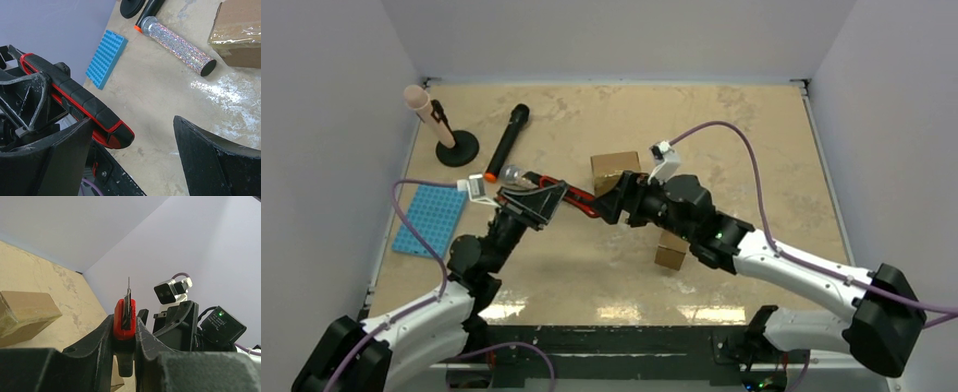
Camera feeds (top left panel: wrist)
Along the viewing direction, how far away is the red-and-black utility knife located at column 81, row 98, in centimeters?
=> Around 14.3 cm.
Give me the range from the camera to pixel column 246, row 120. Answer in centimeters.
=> I'd estimate 25.8 cm.
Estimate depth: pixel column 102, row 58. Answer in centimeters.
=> It's 56.8 cm away.
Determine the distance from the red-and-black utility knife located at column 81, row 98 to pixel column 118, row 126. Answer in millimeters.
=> roughly 42 mm
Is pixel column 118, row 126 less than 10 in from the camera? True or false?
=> true
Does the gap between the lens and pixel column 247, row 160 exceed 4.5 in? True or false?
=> false
